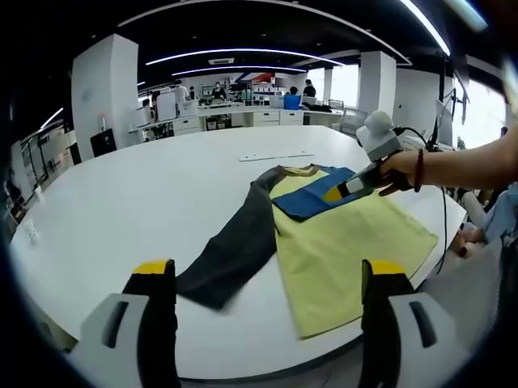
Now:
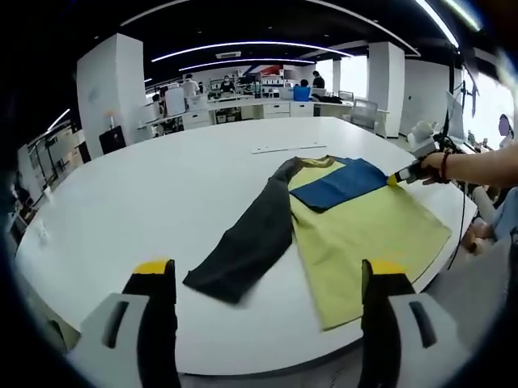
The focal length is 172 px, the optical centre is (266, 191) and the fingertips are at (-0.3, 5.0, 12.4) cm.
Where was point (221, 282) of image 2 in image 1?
[207, 288]
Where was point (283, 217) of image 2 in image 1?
[267, 224]
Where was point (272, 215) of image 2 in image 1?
[256, 222]
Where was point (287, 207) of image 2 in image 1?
[270, 215]
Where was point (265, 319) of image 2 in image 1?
[247, 326]
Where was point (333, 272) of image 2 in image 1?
[311, 281]
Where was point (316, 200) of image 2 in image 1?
[296, 209]
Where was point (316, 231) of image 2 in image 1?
[295, 240]
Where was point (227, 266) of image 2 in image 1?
[213, 272]
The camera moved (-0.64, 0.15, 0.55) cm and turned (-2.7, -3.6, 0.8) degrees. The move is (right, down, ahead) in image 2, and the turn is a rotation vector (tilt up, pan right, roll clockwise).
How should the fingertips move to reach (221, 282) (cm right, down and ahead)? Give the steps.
Match in image 1: (207, 288)
Lens distortion: too large to triangulate
Depth ≈ 20.5 cm
Right of the camera ≈ -6.2 cm
Down from the camera ≈ 12.5 cm
From the fingertips = (right, down, depth) − fingertips = (-6.2, 12.5, 20.5) − (-0.3, 5.0, 12.4) = (-5.9, 7.5, 8.1) cm
Between the fingers? no
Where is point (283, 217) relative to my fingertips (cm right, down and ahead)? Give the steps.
Match in image 1: (267, 224)
Lens distortion: small
With the camera's turn undone = (267, 224) rotated by (2.7, 3.6, -0.8) degrees = (278, 216)
Shift in x = 278 − 283 = -5 px, too small to triangulate
Depth ≈ 30.8 cm
Right of the camera = (x − centre x) × depth / focal length = (283 − 266) × 30.8 / 172 = 3.0 cm
Down from the camera = (y − centre y) × depth / focal length = (217 − 191) × 30.8 / 172 = 4.7 cm
From the fingertips = (right, down, depth) − fingertips = (3.0, 4.7, 30.8) − (-0.3, 5.0, 12.4) = (3.3, -0.3, 18.4) cm
Between the fingers? no
